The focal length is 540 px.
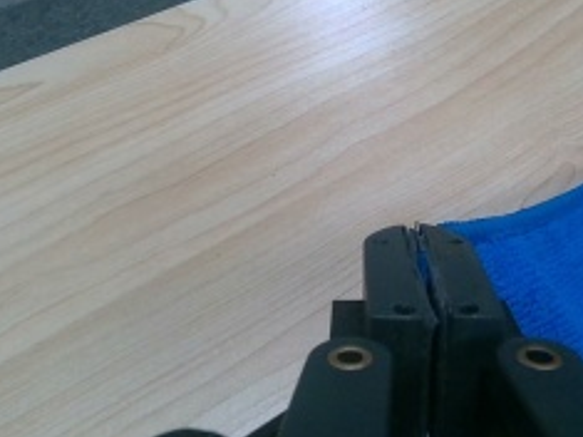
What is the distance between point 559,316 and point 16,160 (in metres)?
0.224

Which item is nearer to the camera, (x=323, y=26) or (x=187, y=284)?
(x=187, y=284)

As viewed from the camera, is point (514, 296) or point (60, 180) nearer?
point (514, 296)

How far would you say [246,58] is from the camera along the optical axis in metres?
0.266

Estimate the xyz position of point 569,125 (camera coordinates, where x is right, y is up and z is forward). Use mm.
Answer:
(129, 44, 239)

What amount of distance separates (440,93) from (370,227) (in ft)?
0.272

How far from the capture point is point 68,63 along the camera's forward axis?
0.266 m

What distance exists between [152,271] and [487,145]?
15.1cm

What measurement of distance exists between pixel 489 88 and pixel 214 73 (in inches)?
5.15

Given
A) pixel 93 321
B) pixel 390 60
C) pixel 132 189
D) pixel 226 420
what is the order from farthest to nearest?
pixel 390 60 > pixel 132 189 > pixel 93 321 > pixel 226 420

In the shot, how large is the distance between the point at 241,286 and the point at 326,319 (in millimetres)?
34

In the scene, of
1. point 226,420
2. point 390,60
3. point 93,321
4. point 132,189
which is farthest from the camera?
point 390,60

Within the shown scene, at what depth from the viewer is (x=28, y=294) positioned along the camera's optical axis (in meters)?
0.204

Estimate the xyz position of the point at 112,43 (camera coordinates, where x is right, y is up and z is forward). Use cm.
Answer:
(-8.4, 8.4, 27.3)

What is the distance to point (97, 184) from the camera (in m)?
0.229

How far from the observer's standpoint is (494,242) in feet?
0.668

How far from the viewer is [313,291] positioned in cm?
20.0

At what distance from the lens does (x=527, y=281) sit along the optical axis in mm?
193

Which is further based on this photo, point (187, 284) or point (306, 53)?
point (306, 53)

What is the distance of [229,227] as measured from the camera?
8.50 inches

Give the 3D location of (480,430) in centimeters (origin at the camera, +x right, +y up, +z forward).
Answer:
(2.8, -3.2, 7.6)

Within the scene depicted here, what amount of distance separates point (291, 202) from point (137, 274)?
6.5 cm

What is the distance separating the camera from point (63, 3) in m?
1.199
